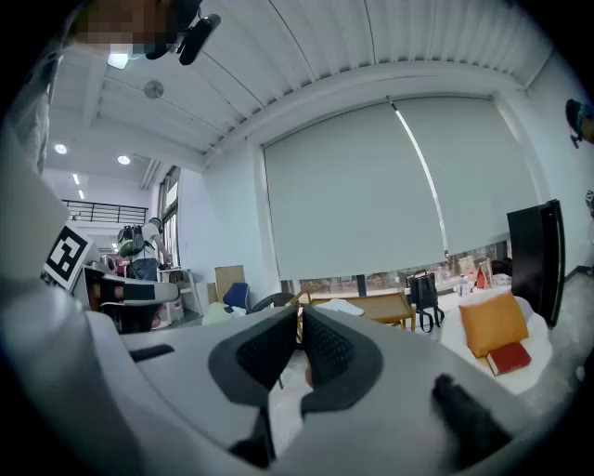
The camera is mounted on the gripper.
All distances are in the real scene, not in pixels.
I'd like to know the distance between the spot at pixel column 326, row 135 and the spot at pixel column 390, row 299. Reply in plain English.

About 174cm.

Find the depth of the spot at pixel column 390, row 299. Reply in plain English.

Its depth is about 77cm.

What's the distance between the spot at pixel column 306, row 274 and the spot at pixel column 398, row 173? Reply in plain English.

Best guess: 138cm.

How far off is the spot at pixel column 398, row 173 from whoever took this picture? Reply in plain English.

Approximately 111cm.

